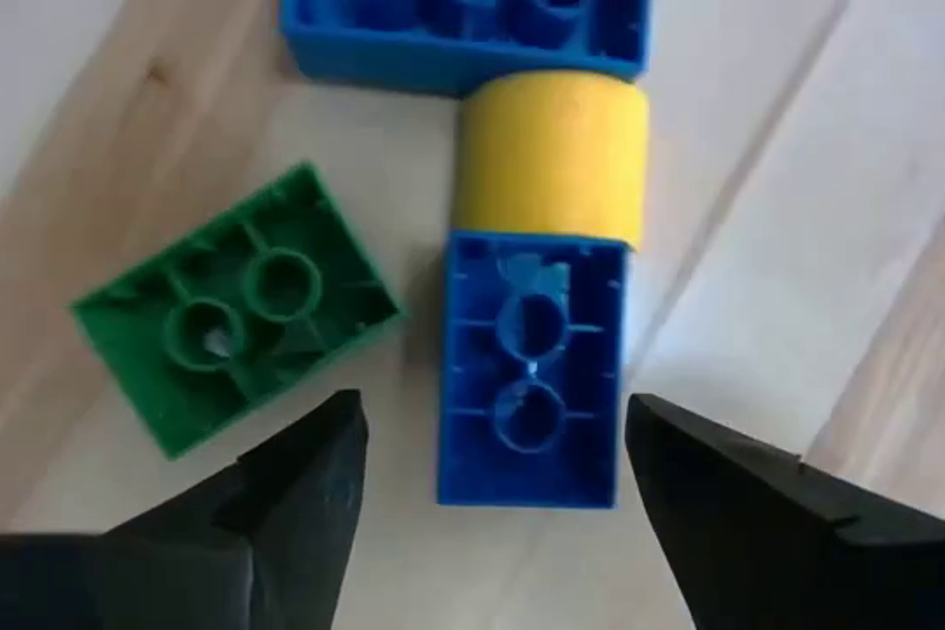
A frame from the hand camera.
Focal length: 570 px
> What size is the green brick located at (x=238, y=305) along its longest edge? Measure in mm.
46 mm
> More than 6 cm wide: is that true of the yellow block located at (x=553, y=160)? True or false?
False
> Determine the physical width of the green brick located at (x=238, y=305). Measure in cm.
3.2 cm
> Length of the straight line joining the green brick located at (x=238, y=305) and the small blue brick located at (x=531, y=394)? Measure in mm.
55 mm
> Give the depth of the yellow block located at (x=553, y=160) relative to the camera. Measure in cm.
10.1 cm
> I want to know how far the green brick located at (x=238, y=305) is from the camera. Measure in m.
0.103 m
